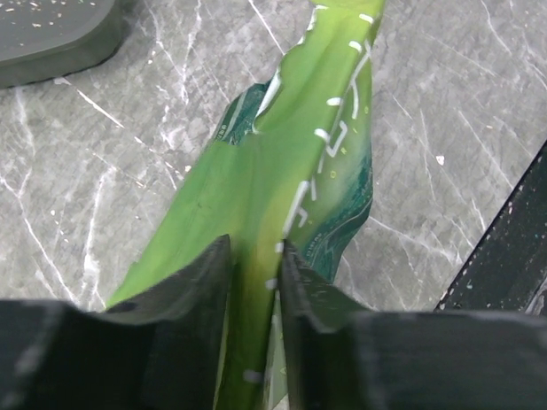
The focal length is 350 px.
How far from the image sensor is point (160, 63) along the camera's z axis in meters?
0.347

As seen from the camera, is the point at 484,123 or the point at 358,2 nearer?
the point at 358,2

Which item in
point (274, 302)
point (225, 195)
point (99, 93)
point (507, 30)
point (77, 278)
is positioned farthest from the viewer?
point (507, 30)

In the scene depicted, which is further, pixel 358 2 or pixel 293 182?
pixel 358 2

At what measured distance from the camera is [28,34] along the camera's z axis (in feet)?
1.123

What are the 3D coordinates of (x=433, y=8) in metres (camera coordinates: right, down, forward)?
(0.174, -0.215, 0.377)

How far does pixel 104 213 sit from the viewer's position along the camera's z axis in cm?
31.3

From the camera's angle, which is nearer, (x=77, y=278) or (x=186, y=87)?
(x=77, y=278)

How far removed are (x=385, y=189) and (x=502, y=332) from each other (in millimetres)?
310

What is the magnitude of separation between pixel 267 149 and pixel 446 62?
31.4 cm

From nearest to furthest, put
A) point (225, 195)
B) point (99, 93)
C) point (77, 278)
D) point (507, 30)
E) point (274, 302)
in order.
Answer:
point (274, 302) < point (225, 195) < point (77, 278) < point (99, 93) < point (507, 30)

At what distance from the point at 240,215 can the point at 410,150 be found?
0.254 meters

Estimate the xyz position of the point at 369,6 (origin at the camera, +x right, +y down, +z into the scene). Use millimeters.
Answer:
(45, -94, 163)

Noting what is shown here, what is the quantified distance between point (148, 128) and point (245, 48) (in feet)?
0.423

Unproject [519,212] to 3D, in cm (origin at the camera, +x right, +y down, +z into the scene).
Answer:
(23.5, 0.7, 33.2)

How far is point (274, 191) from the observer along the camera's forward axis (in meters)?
0.134

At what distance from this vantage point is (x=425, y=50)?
0.365 m

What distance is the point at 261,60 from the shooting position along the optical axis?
35.3 cm

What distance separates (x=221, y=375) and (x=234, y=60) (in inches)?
12.25

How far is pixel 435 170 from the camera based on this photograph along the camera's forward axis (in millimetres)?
337

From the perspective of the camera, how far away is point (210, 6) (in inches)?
14.32

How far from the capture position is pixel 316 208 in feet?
0.560

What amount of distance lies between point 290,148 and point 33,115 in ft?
1.022
